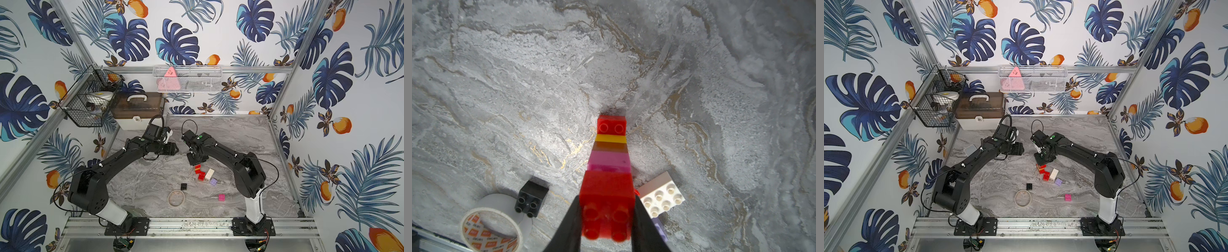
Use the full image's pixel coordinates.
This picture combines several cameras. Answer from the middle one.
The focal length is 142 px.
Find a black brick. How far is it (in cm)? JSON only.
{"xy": [530, 197], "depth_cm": 17.6}
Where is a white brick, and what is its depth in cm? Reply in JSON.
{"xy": [661, 198], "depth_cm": 16.7}
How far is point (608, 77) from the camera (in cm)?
15.2
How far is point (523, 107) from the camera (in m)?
0.164
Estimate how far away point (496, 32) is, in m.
0.144
